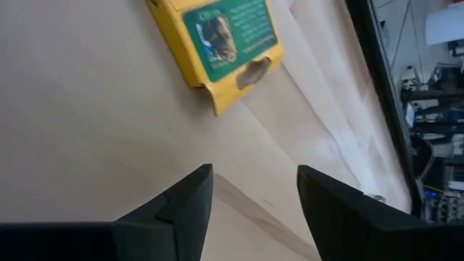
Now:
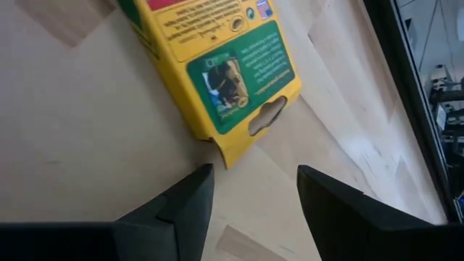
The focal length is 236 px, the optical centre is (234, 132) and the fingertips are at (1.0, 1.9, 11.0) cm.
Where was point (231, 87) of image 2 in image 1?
[222, 41]
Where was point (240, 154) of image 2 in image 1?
[228, 105]
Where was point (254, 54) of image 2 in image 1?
[242, 15]
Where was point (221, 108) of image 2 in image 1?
[212, 58]
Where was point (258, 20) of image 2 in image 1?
out of view
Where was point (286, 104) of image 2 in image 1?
[270, 66]
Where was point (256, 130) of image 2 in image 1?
[243, 85]
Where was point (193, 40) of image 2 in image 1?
out of view
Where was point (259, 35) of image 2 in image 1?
out of view
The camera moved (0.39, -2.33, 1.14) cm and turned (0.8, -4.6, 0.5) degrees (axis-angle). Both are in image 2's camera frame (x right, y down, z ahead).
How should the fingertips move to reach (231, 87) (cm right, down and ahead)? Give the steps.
In image 1: (222, 41)
Lens distortion: small
With the camera's turn undone = (222, 41) rotated by (-0.8, 4.6, -0.5) degrees = (240, 45)
Shift in y = 45 − 87 = -42 px
Pixels from centre = 45 − 132 = -87 px
Depth = (focal length × move down − pixels from centre × move ahead) ÷ shift = (236 × (-2.33) − (-87) × 1.14) ÷ (-42) = (-549.88 − (-99.18)) ÷ (-42) = -450.7 ÷ (-42) = 10.7 cm
Right of the camera = (x − centre x) × depth ÷ focal length = (231 − 234) × 10.7 ÷ 236 = -0.1 cm
Down from the camera = (y − centre y) × depth ÷ focal length = (87 − 132) × 10.7 ÷ 236 = -2.0 cm
Offset = (right, down, depth) − fingertips = (-0.1, -2.0, 10.7) − (1.0, 1.9, 11.0) = (-1.1, -3.9, -0.3) cm
Between the fingers? no
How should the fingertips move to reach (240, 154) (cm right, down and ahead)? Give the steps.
In image 1: (228, 105)
Lens distortion: small
With the camera's turn undone = (228, 105) rotated by (-0.8, 4.6, -0.5) degrees = (247, 108)
Shift in y = 108 − 154 = -46 px
Pixels from centre = 108 − 132 = -24 px
Depth = (focal length × move down − pixels from centre × move ahead) ÷ shift = (236 × (-2.33) − (-24) × 1.14) ÷ (-46) = (-549.88 − (-27.36)) ÷ (-46) = -522.52 ÷ (-46) = 11.4 cm
Right of the camera = (x − centre x) × depth ÷ focal length = (240 − 234) × 11.4 ÷ 236 = 0.3 cm
Down from the camera = (y − centre y) × depth ÷ focal length = (154 − 132) × 11.4 ÷ 236 = 1.1 cm
Offset = (right, down, depth) − fingertips = (0.3, 1.1, 11.4) − (1.0, 1.9, 11.0) = (-0.7, -0.8, 0.4) cm
Between the fingers? maybe
